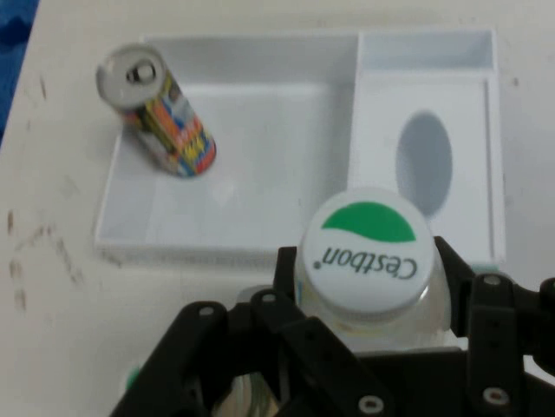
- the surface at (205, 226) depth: 48.0 cm.
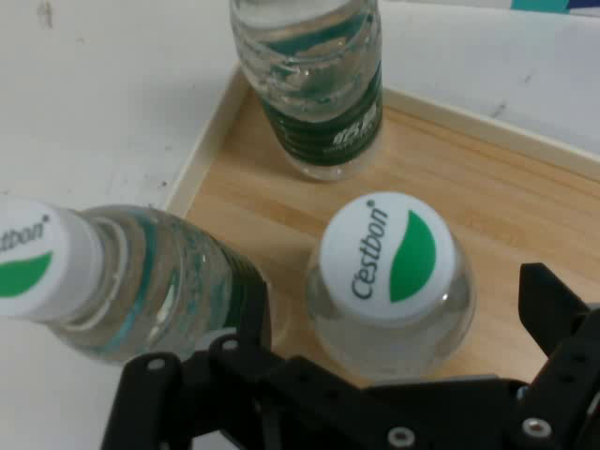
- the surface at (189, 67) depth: 37.7 cm.
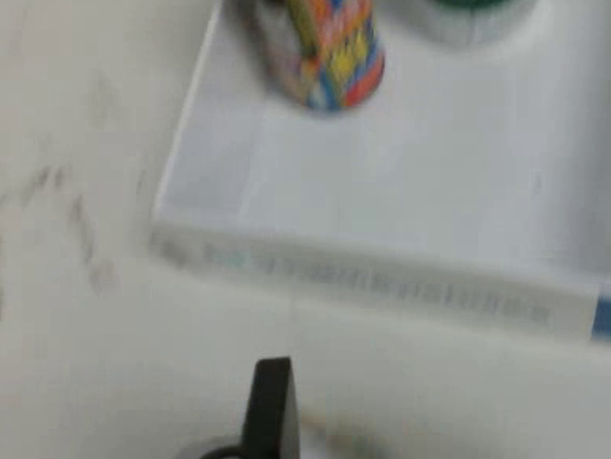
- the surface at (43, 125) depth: 51.8 cm.
